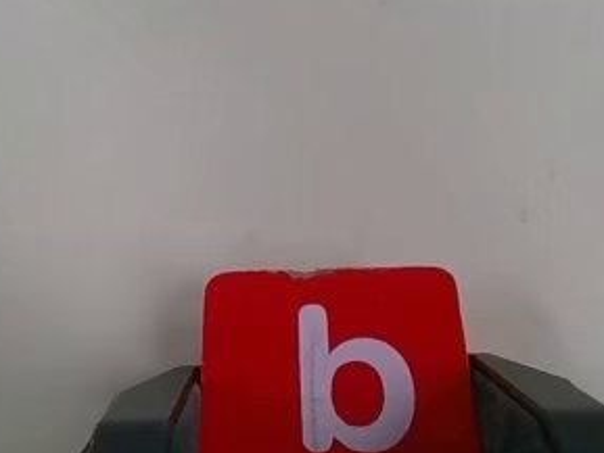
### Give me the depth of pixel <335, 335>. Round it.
4 inches.

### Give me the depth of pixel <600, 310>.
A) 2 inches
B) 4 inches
B

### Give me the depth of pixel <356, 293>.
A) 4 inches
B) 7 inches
A

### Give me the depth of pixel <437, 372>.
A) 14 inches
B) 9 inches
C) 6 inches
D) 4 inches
D

